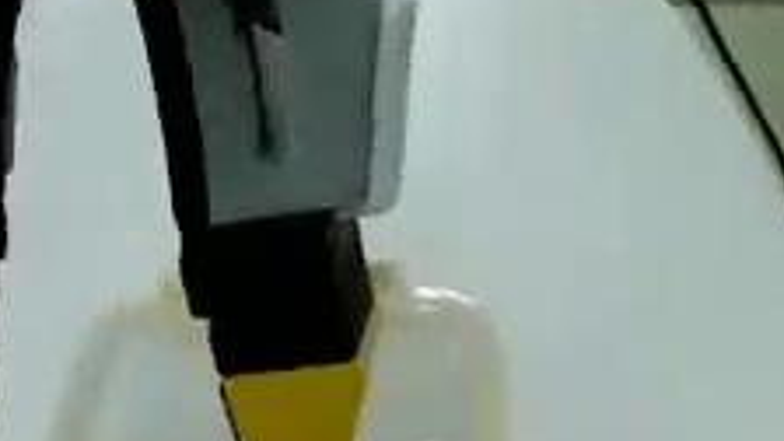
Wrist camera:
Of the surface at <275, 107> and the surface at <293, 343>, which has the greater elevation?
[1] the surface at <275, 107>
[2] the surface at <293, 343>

[1]

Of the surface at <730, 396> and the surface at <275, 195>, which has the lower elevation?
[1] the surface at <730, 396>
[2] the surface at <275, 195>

[1]

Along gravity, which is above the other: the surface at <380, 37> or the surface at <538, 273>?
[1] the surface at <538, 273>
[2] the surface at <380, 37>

[2]

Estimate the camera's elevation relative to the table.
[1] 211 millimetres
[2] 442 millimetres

[1]

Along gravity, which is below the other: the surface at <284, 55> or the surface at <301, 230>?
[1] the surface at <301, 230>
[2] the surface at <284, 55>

[1]

